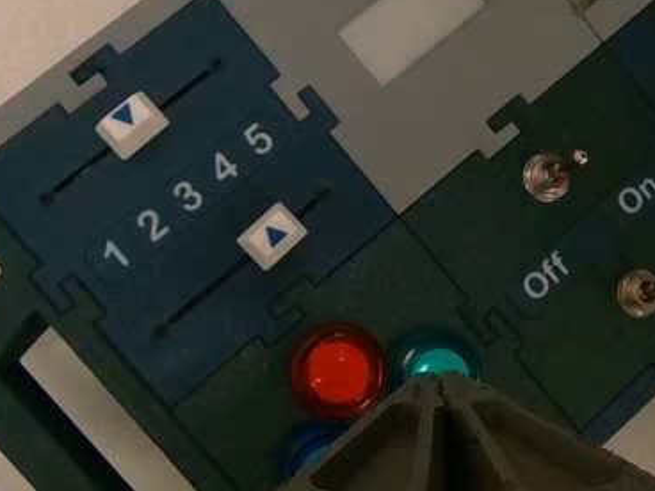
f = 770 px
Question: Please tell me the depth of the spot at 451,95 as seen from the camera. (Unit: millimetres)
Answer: About 269 mm

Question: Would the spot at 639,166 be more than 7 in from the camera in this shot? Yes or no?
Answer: Yes

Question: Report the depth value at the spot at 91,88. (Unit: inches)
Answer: About 10.2 in

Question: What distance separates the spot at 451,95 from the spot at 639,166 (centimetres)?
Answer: About 7.4 cm

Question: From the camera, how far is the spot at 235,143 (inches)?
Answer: About 10.3 in

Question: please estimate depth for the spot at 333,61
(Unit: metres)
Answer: About 0.267 m

